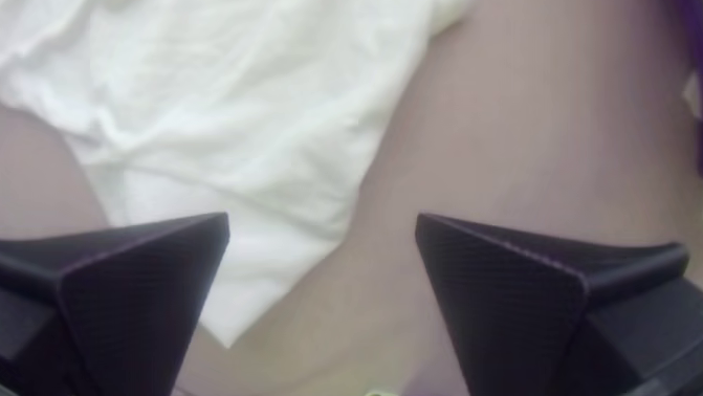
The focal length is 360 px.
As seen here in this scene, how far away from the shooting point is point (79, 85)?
20.6cm

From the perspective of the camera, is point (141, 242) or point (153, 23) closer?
point (141, 242)

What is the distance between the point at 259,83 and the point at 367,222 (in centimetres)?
9.9

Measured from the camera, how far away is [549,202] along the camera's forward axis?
18.6 cm

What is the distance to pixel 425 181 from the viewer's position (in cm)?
19.2

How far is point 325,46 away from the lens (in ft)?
0.576

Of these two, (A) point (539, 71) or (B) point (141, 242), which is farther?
(A) point (539, 71)

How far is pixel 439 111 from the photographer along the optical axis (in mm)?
179

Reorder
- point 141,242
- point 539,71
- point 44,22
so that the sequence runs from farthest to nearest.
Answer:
point 44,22
point 539,71
point 141,242

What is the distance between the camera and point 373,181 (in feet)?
0.645

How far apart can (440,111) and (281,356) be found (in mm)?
206

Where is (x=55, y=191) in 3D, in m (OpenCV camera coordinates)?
(-0.265, 0.008, 0.244)

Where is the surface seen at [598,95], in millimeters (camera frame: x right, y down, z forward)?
(141, -49, 162)

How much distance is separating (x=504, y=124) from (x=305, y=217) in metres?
0.123

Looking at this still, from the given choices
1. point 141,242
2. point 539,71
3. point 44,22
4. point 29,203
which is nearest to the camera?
point 141,242

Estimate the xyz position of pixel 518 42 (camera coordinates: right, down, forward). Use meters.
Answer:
(0.089, -0.077, 0.161)

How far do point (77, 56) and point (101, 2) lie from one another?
48mm

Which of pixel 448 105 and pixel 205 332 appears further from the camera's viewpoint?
pixel 205 332

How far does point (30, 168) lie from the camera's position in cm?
24.4

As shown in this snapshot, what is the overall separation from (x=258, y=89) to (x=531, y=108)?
15.1 centimetres

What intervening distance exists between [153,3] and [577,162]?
0.906ft

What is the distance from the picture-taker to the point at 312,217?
20.9cm

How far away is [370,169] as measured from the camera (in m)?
0.194
